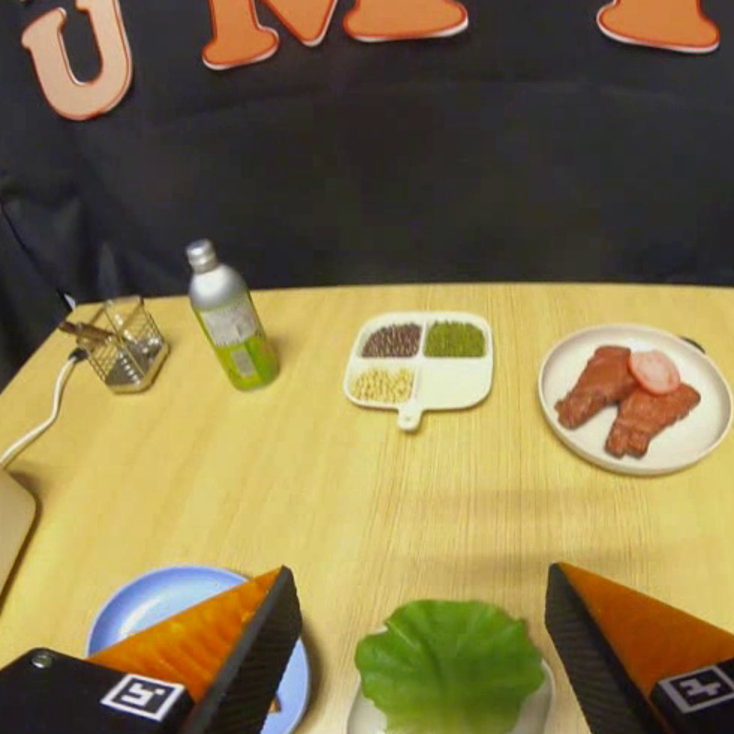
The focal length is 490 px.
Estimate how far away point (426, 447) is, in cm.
45.6
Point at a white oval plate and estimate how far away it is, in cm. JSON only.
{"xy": [691, 438], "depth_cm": 40.7}
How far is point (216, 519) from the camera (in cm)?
41.8
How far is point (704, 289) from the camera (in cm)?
58.5
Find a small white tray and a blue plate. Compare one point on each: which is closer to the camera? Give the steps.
Small white tray: at (451, 378), depth ≈ 50.9 cm
Blue plate: at (165, 587), depth ≈ 33.4 cm
Depths: 33.4 < 50.9
Answer: blue plate
